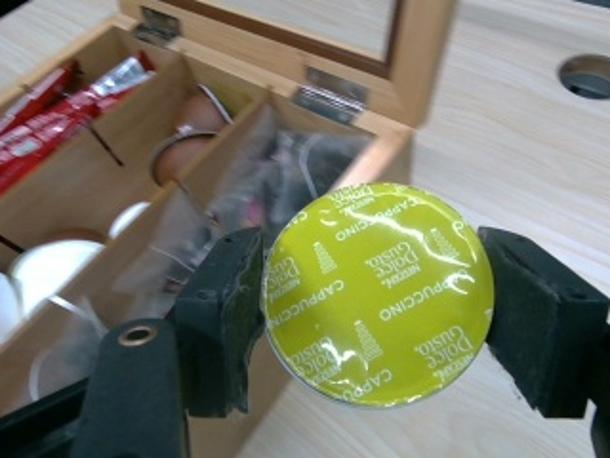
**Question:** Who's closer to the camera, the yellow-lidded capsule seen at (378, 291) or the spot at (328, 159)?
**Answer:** It's the yellow-lidded capsule seen at (378, 291).

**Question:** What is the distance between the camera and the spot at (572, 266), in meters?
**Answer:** It's roughly 0.215 meters from the lens.

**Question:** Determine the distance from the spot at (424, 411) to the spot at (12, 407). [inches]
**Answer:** I get 6.9 inches.

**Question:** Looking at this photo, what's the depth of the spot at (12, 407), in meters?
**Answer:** Depth: 0.173 meters.

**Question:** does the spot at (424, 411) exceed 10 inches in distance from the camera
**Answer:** No.

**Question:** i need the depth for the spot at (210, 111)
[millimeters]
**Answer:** Maybe 241 millimeters.

